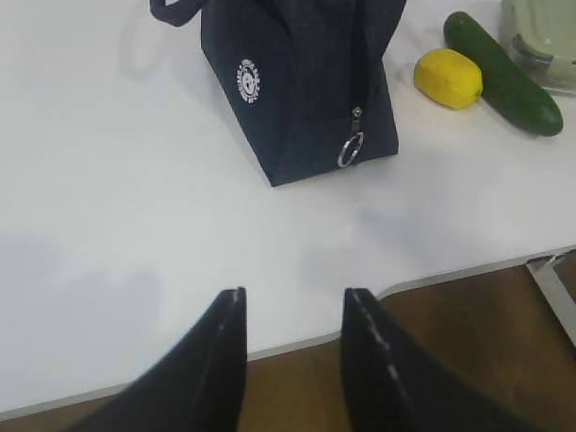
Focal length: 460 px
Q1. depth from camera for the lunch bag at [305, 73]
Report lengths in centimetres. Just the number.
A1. 31.0

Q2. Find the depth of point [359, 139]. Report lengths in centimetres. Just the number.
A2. 35.3

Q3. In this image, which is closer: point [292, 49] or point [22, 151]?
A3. point [292, 49]

